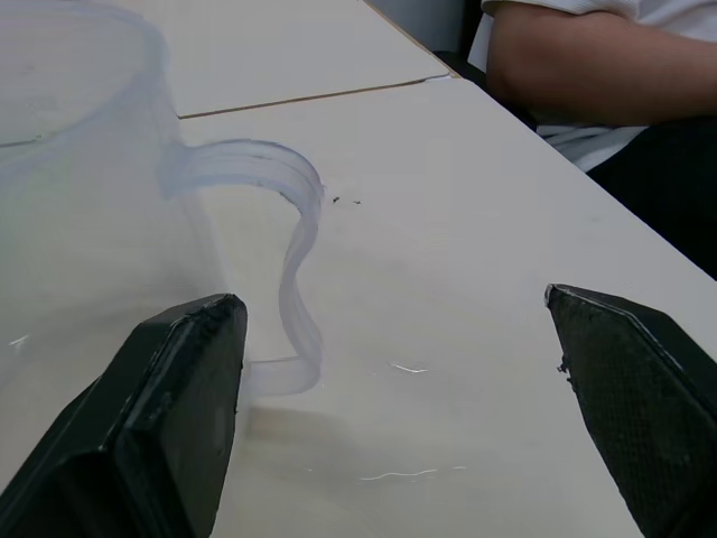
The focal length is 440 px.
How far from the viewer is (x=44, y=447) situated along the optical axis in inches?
2.21

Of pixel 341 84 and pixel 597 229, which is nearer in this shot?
pixel 597 229

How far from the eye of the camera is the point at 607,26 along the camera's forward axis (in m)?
0.414

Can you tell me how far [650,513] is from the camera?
6.5 centimetres

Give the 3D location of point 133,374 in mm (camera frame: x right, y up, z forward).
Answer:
(-31, -15, 61)

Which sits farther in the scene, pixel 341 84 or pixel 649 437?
pixel 341 84

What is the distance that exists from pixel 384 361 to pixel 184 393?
0.286ft

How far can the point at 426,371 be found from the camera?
14.0 cm

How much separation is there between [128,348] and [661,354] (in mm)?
80

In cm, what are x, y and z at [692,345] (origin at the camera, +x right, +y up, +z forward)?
(5.1, -1.2, 6.6)

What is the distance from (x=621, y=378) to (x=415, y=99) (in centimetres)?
24.0

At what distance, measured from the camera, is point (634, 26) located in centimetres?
41.8

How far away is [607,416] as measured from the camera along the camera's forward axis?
7.6 cm

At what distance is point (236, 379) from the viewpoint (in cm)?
9.3

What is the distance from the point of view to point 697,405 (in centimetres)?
5.8

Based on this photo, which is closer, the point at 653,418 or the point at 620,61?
the point at 653,418

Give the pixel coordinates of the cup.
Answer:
[124, 202]

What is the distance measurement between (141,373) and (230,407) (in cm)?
2.9
